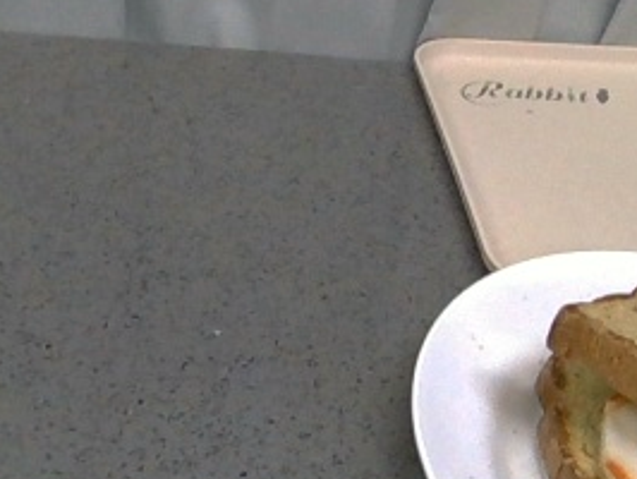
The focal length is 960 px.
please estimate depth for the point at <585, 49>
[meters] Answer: 0.685 m
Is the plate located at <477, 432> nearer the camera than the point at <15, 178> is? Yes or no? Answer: Yes
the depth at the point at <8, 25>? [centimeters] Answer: 64.9 cm
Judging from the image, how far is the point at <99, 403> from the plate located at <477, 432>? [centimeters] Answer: 15.0 cm
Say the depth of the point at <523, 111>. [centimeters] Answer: 62.9 cm
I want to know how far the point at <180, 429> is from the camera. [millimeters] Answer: 383 mm
